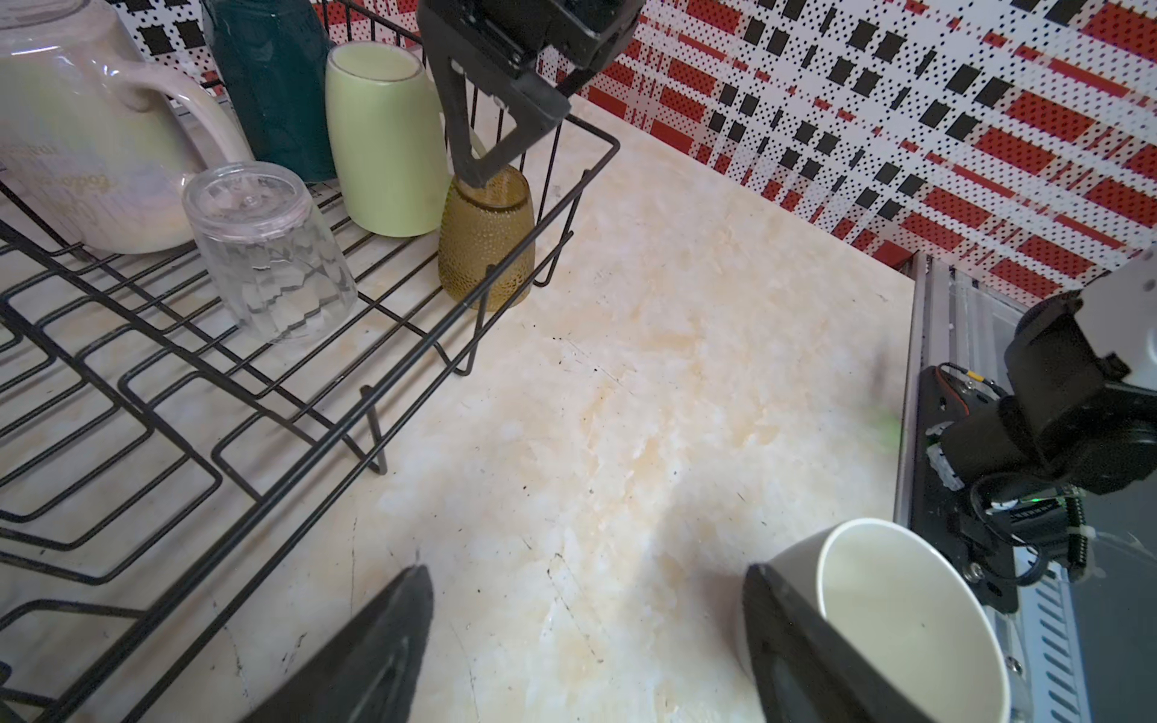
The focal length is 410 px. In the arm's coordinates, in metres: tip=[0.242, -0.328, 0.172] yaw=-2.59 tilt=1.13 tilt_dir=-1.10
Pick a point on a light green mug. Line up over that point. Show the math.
Light green mug: pixel (383, 109)
Where the gripper would land: (530, 652)
Gap right in the image ≈ -0.126 m
Gap up in the image ≈ 0.265 m
Image right, in the arm's axes = (cos(yaw), sin(yaw)) = (cos(-2.59), sin(-2.59)) = (-0.852, -0.524)
Image up, in the arm's axes = (-sin(yaw), cos(yaw)) = (0.524, -0.852)
Move = gap right × image right + gap up × image up = -0.126 × (-0.852, -0.524) + 0.265 × (0.524, -0.852) = (0.246, -0.160) m
New position = tip + move = (0.242, -0.328) + (0.246, -0.160) = (0.488, -0.488) m
Distance to move = √(0.246² + (-0.160)²) = 0.293 m
Lined up before the move (within 0.02 m)? 0.293 ≥ 0.02, so no
